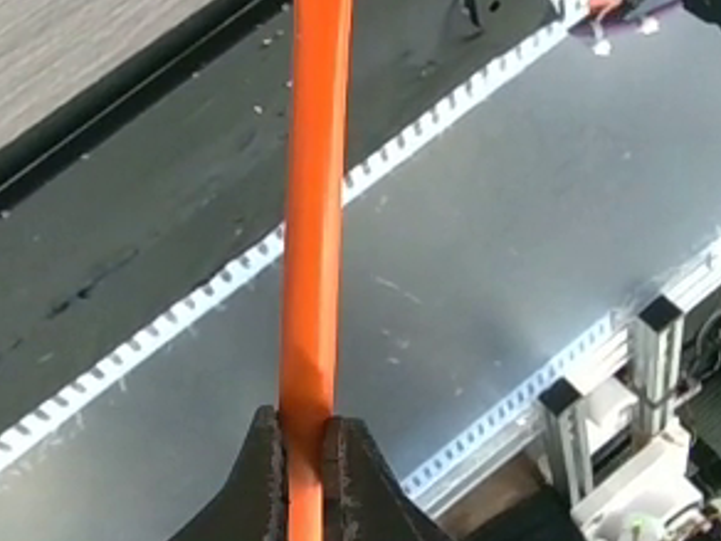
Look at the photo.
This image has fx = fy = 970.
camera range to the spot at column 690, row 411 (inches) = 147.0
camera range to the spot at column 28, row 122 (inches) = 13.8
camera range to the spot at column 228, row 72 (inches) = 15.5
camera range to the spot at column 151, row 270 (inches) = 17.2
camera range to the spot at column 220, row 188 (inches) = 16.9
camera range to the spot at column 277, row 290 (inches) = 19.9
